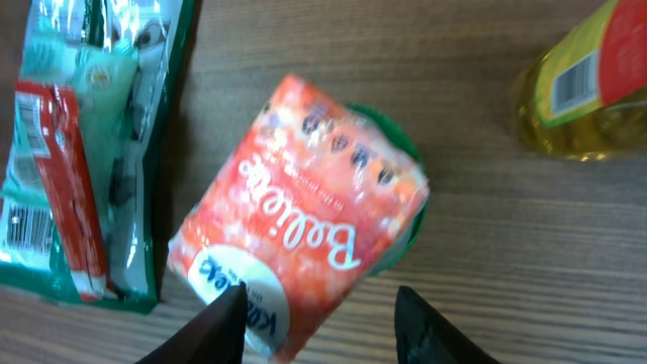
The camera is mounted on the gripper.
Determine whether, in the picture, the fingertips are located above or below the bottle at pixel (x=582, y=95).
Below.
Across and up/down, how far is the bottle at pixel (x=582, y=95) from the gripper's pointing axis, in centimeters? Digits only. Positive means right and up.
9.1, 5.1
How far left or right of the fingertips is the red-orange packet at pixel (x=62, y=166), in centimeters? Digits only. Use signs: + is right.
-14.6
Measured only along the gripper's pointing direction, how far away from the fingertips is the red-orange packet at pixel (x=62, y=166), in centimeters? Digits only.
9.6
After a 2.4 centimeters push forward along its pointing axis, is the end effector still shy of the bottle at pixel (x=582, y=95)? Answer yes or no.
Yes.
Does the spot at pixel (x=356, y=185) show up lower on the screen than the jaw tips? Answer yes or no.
No.
